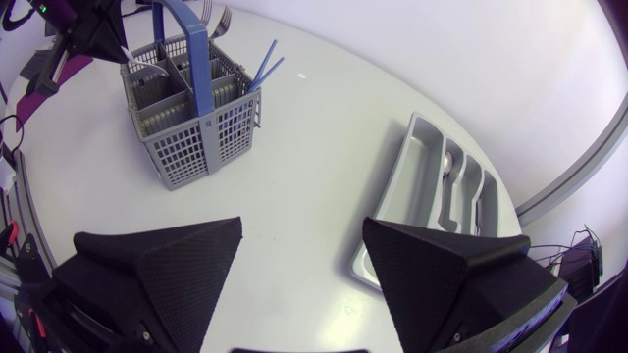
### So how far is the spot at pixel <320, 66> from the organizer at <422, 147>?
about 325 millimetres

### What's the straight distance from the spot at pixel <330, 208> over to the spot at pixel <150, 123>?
about 270 millimetres

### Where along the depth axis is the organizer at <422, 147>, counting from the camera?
about 450 millimetres

